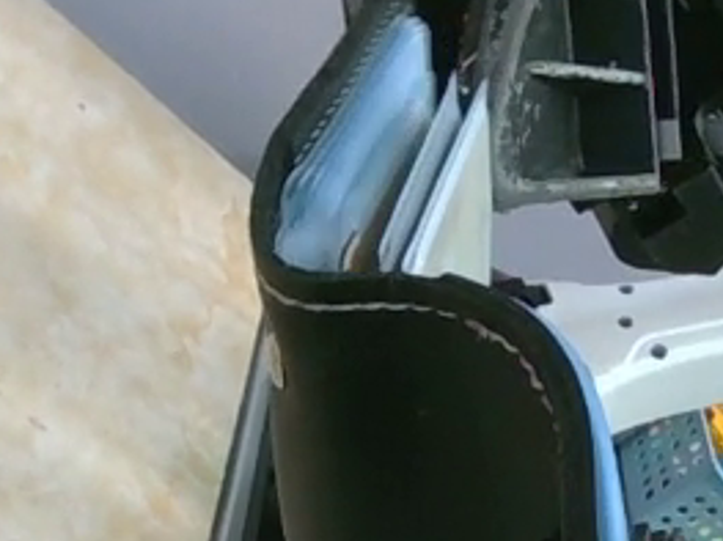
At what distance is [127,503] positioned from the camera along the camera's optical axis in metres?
0.50

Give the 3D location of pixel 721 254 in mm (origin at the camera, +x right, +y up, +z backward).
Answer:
(122, 6, -393)

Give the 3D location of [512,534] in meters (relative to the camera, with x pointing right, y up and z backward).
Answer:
(0.017, -0.030, -0.132)

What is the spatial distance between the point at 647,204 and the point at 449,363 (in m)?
0.27

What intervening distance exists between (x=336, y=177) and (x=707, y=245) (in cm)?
25.3

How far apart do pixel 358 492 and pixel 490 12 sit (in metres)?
0.10

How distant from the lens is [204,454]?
55.6cm

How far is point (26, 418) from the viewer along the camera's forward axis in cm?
49.2

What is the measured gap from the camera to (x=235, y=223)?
70.8 centimetres

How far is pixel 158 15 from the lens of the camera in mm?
766

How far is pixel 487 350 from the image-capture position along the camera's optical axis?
12.9 cm

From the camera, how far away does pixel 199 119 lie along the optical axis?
79.9 centimetres

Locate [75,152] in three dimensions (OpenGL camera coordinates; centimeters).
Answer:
(-13.5, 5.6, -63.5)

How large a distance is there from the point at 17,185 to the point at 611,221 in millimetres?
299

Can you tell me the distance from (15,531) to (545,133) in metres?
0.29

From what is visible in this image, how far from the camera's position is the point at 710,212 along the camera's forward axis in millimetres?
379

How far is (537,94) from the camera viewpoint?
0.24 metres
